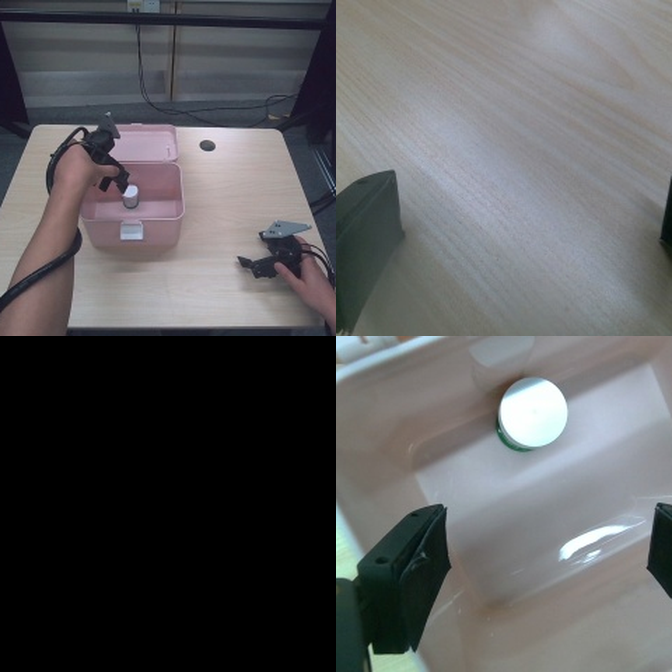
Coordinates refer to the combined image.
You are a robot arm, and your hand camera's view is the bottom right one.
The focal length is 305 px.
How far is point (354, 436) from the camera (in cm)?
13.5
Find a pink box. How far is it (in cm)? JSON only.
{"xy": [669, 420], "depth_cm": 24.6}
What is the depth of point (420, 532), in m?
0.08
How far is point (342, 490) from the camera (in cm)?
11.2
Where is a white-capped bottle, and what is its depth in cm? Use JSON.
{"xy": [532, 413], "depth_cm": 17.7}
